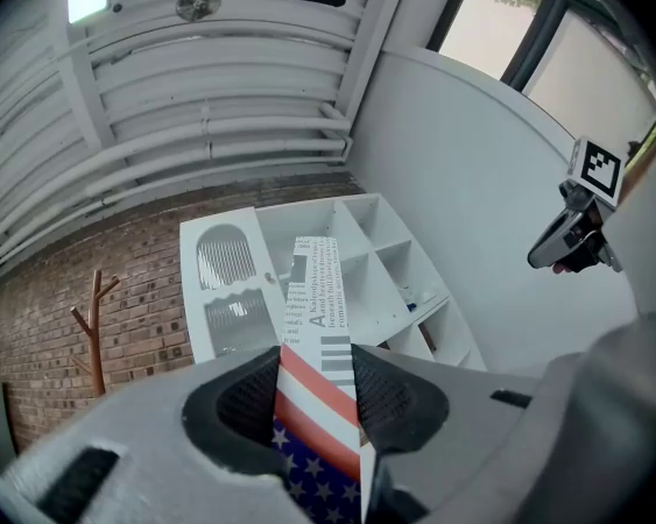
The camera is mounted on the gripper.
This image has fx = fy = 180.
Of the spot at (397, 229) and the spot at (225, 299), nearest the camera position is the spot at (225, 299).
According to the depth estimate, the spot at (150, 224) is 80.2 centimetres from the camera.
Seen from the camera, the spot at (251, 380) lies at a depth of 6.5 centimetres.
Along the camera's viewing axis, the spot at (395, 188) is 123.5 centimetres out.
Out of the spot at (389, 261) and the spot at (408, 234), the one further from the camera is the spot at (389, 261).
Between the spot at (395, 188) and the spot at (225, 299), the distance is 130.8 centimetres.
